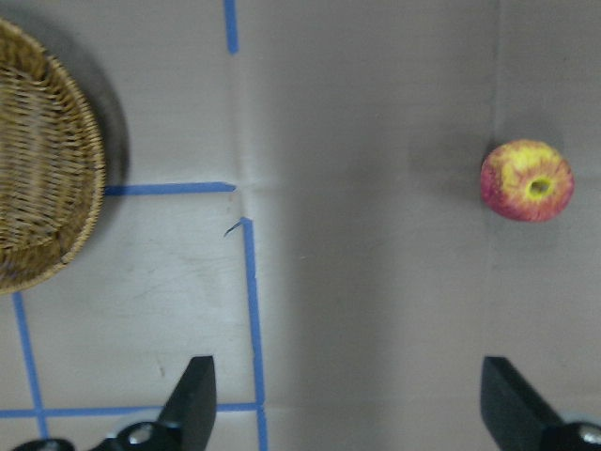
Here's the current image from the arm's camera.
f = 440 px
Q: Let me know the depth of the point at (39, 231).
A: The camera is 41.0 cm from the point at (39, 231).
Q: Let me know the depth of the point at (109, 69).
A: The camera is 38.3 cm from the point at (109, 69).
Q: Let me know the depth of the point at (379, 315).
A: The camera is 44.3 cm from the point at (379, 315).
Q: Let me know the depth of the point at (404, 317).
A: The camera is 44.4 cm from the point at (404, 317).
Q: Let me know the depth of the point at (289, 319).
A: The camera is 44.2 cm from the point at (289, 319).
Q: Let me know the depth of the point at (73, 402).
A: The camera is 45.9 cm from the point at (73, 402).
